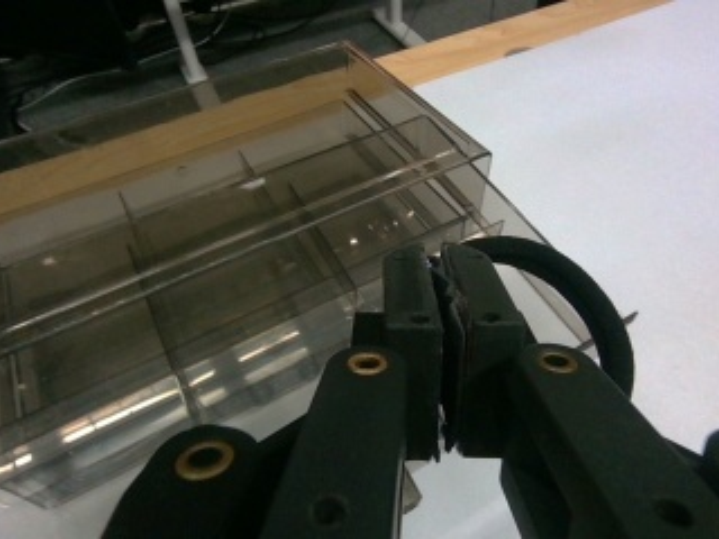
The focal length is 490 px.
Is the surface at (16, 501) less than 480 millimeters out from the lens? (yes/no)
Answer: Yes
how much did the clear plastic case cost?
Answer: Can't tell from a photo.
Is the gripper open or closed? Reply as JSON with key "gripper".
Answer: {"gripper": "closed"}
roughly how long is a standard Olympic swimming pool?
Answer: An Olympic pool is 50 metres long.
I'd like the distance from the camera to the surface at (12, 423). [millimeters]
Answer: 184 millimeters
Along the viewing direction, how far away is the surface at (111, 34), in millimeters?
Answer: 1417 millimeters
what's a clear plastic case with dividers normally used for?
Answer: It's for storing small items sorted into separate compartments.
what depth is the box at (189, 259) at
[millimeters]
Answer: 181 millimeters
